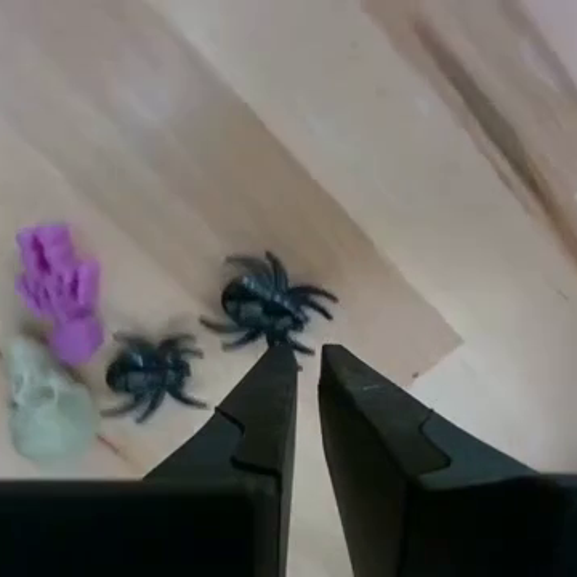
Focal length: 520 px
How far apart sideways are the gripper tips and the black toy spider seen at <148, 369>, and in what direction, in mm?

43mm to the left

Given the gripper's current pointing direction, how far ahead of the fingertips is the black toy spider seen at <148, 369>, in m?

0.026m

